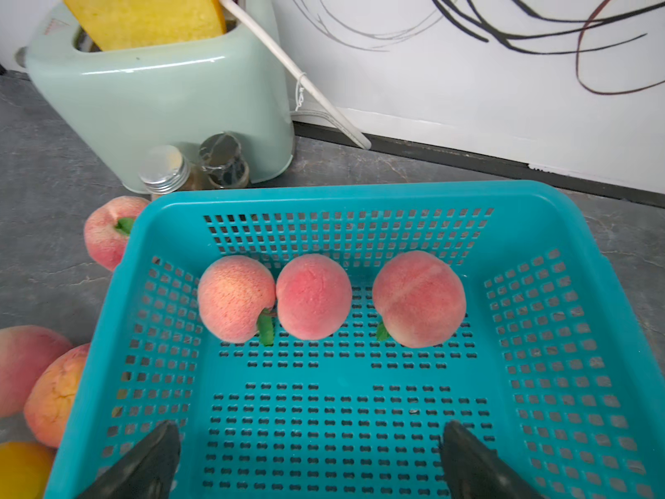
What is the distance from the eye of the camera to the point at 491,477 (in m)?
0.070

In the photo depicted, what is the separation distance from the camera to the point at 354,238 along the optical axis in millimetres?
268

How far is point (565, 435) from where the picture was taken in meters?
0.215

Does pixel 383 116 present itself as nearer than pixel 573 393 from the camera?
No

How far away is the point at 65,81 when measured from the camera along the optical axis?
217mm

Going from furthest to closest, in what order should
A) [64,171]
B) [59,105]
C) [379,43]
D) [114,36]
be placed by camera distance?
[64,171] > [379,43] > [59,105] > [114,36]

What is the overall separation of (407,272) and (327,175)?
18.3 cm

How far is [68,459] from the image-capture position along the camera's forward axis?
0.504 ft

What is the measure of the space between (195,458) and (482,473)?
0.858 feet

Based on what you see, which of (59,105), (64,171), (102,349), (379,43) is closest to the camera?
(102,349)

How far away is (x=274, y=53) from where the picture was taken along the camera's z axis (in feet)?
0.714

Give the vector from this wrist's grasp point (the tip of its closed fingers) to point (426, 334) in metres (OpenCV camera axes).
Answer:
(0.083, 0.014, 0.139)

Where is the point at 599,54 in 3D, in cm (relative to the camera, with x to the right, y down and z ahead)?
(27.2, -18.7, 30.9)

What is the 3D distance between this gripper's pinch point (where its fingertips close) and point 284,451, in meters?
0.192

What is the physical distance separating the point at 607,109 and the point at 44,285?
68.4 centimetres

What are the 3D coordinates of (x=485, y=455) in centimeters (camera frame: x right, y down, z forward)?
(3.9, 4.9, 7.5)

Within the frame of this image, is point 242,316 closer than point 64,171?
Yes

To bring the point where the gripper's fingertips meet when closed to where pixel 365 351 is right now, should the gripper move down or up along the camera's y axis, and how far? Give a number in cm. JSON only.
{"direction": "down", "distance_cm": 4.4}

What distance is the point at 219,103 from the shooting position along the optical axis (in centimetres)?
24.8

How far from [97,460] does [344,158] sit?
14.29 inches

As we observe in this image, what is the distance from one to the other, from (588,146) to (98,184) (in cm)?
65.0

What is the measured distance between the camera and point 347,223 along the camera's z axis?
25.2 centimetres

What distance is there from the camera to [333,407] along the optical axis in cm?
25.9

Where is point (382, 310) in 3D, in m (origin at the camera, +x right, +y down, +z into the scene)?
(0.045, 0.052, 0.259)

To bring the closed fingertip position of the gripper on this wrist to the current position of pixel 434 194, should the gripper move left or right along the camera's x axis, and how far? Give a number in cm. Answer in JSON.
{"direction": "right", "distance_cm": 8.8}

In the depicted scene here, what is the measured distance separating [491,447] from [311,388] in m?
0.161

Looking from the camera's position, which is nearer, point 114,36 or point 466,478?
point 466,478
